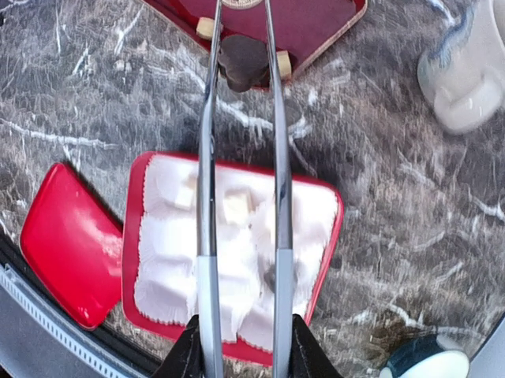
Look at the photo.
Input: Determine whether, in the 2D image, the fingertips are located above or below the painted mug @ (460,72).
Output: The fingertips appear below the painted mug @ (460,72) in the 2D image.
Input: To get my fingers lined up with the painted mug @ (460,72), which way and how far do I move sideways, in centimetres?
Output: Approximately 16.3 cm to the right.
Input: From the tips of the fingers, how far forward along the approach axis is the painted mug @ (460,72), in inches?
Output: About 4.3 in along the axis.
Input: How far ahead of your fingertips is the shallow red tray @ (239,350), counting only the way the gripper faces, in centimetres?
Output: About 8.6 cm along the axis.
